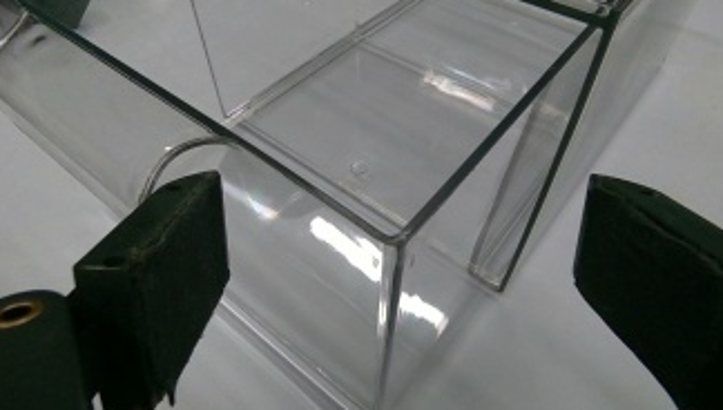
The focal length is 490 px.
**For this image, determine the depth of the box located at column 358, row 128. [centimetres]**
23.6 centimetres

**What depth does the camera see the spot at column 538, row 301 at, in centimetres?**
17.9 centimetres

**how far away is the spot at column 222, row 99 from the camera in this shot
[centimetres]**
23.0 centimetres

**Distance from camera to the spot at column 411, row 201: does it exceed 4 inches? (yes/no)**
yes

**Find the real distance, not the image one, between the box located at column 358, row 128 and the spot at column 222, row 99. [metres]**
0.067 metres

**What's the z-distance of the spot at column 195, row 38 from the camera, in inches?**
8.4 inches

